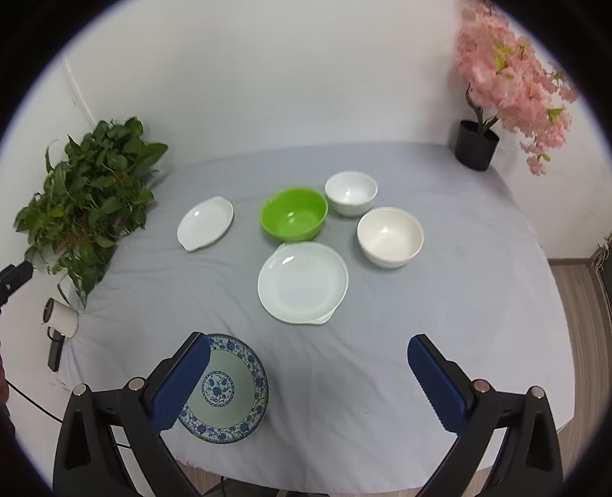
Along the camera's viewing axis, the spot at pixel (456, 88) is 390 mm out.
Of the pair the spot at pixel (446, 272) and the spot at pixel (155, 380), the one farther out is the spot at pixel (446, 272).
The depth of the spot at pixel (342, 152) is 562 mm.
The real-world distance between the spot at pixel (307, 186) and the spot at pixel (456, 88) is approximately 498 mm.
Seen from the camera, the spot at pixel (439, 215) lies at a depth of 411 mm.
